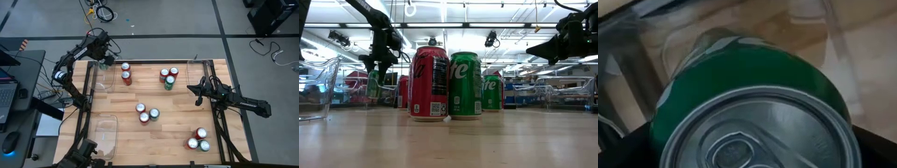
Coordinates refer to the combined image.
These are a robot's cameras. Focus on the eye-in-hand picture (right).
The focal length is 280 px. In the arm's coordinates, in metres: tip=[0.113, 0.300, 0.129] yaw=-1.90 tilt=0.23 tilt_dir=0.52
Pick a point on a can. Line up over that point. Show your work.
Can: pixel (750, 144)
Going straight down, the gripper lands at: (739, 135)
Gap right in the picture ~ 0.006 m
Gap up in the picture ~ 0.010 m (measured in the arm's xy plane; from this camera angle, the point appears below the landing spot)
Picture right, in the arm's axes = (cos(yaw), sin(yaw)) = (cos(-1.90), sin(-1.90)) = (-0.323, -0.946)
Picture up, in the arm's axes = (-sin(yaw), cos(yaw)) = (0.946, -0.323)
Move = gap right * picture right + gap up * picture up = 0.006 * (-0.323, -0.946) + 0.010 * (0.946, -0.323) = (0.008, -0.009) m
Goal = tip + move = (0.113, 0.300) + (0.008, -0.009) = (0.121, 0.291) m
Length of the move = sqrt(0.008**2 + (-0.009)**2) = 0.012 m
Lined up to begin with (within 0.02 m)? 0.012 < 0.02, so yes
